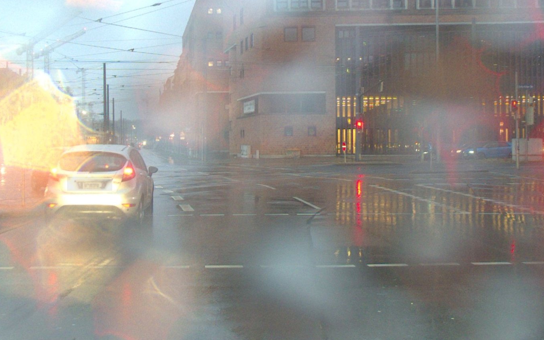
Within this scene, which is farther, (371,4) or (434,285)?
(371,4)

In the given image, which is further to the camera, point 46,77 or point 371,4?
point 371,4

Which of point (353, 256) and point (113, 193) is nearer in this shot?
point (353, 256)

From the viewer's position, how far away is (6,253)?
1053 cm

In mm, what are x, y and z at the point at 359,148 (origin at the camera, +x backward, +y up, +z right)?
(-58573, 1880, 7952)

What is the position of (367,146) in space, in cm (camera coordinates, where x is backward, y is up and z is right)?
(-6521, 228, 967)

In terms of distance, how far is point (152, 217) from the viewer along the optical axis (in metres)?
10.9

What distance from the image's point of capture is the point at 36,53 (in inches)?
430

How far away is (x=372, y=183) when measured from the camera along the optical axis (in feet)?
75.8

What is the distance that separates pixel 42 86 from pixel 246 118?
63249 millimetres

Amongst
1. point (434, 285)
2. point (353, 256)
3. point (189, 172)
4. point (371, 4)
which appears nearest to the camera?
point (353, 256)

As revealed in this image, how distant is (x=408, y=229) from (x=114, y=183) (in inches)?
1339

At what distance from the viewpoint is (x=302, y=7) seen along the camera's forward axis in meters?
66.2

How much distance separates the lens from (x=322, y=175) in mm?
30035

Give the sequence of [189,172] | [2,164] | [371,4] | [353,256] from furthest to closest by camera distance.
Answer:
[189,172], [371,4], [2,164], [353,256]

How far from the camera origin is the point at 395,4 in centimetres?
6906

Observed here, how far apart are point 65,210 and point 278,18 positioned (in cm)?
5788

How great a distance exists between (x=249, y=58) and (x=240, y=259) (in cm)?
6461

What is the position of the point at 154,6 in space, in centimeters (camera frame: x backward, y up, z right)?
(-2084, 510, -382)

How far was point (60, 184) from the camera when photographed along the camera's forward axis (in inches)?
418

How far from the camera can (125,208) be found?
10.7 m

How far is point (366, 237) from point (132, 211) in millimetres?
3896

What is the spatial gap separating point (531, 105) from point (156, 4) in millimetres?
29861
